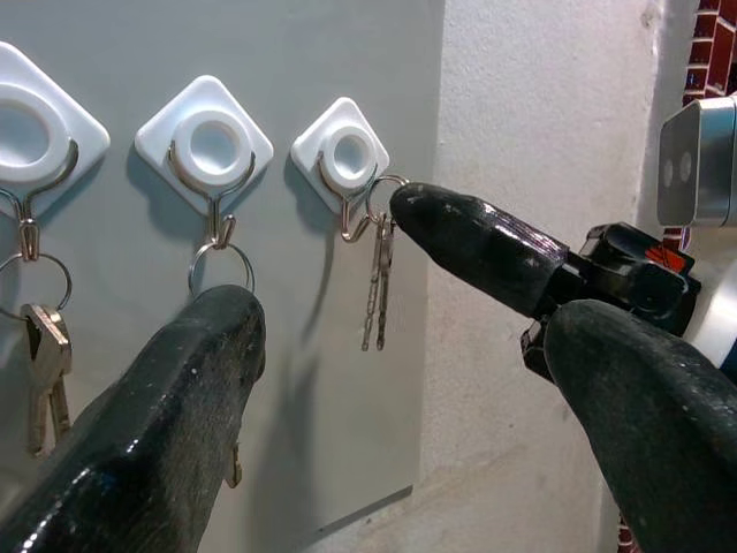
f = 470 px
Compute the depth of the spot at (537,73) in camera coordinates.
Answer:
304 mm
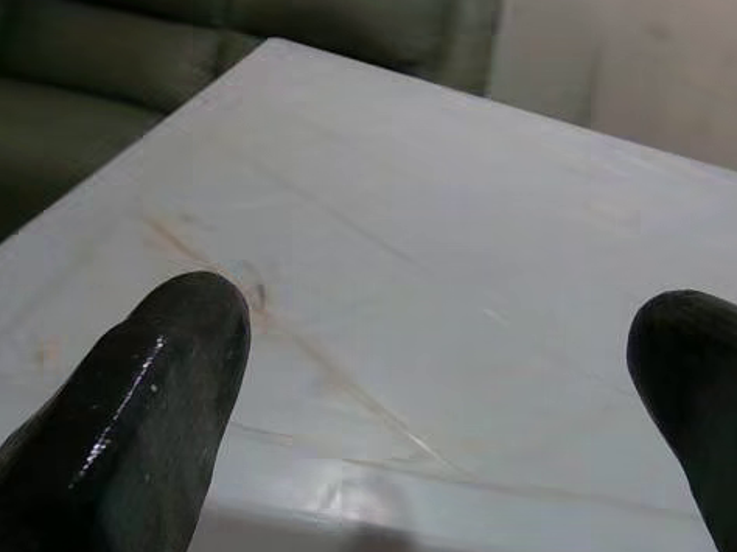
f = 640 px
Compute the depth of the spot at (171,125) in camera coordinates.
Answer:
464 mm
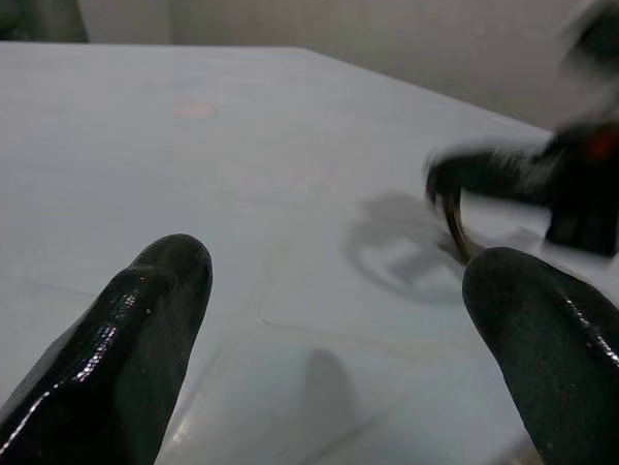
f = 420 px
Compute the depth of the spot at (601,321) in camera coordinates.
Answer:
65 mm
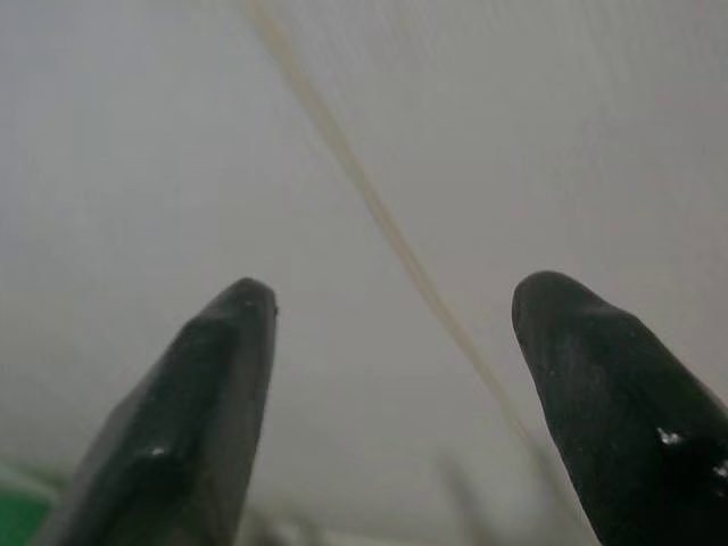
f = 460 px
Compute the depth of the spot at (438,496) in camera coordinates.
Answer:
508 mm
